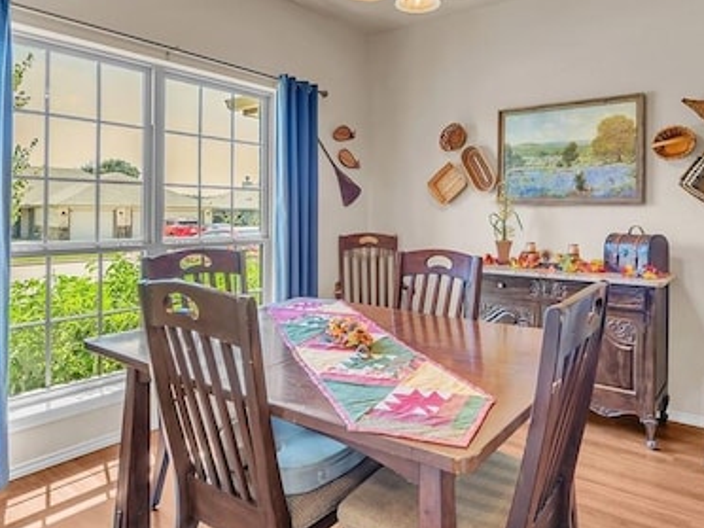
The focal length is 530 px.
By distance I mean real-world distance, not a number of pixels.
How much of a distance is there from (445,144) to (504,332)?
2.17m

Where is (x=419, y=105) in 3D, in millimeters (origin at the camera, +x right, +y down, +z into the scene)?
(535, -1245, 4028)

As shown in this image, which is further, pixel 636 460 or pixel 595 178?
pixel 595 178

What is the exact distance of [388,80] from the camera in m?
4.20

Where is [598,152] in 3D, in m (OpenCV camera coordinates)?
(1.55, -0.70, 3.08)

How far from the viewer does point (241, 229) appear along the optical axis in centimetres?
368

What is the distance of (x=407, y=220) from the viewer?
417 centimetres

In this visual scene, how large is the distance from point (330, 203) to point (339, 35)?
1310mm

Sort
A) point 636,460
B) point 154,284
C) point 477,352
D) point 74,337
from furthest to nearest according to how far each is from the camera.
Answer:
point 74,337 → point 636,460 → point 477,352 → point 154,284

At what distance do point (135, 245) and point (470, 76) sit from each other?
2.44 meters

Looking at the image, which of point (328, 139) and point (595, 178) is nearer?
point (595, 178)

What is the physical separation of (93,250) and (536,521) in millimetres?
2563

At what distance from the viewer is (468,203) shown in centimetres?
377

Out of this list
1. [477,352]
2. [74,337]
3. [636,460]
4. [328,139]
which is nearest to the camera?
[477,352]

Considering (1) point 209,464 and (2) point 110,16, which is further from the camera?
(2) point 110,16

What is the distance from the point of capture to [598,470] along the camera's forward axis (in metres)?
2.46

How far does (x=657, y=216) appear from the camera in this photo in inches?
114

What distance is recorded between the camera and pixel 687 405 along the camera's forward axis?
288 cm

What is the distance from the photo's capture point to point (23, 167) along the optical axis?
2.79m

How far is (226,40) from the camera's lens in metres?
3.35

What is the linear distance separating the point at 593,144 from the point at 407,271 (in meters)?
1.56

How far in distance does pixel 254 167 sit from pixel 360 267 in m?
1.29

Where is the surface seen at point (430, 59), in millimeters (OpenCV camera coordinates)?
(611, -1574, 3924)
